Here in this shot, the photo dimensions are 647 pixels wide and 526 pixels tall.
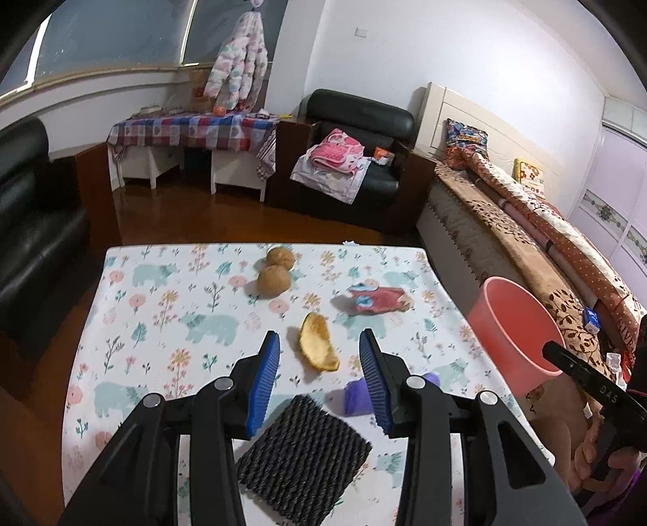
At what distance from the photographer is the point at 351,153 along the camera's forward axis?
129.9 cm

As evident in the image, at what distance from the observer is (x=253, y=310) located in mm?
272

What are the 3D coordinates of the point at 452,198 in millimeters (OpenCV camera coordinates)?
(645, -372, 1065)

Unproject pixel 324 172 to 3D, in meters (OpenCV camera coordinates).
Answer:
(0.019, -0.550, 1.263)

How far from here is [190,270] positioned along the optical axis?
0.957 ft

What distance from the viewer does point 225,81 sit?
115.8 cm

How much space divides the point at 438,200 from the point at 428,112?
2.950 feet

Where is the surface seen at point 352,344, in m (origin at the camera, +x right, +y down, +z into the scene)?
(0.035, 0.077, 0.268)

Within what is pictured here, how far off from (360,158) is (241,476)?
150.9 centimetres

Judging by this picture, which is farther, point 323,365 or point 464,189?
point 464,189

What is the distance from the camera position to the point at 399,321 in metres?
0.310

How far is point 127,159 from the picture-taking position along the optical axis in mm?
1294

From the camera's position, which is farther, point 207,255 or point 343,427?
point 207,255

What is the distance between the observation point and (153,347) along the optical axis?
0.665 feet

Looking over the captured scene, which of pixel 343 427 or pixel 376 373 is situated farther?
pixel 343 427

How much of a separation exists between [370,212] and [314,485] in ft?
4.653

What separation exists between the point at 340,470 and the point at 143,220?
155.3 cm

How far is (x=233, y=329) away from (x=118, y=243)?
1.065m

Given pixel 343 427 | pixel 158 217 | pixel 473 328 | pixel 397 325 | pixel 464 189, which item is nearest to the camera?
pixel 343 427

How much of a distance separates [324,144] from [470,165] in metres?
0.948

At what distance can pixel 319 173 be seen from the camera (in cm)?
126.8

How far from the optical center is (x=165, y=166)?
152.0cm

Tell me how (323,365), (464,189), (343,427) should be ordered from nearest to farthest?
(343,427) < (323,365) < (464,189)
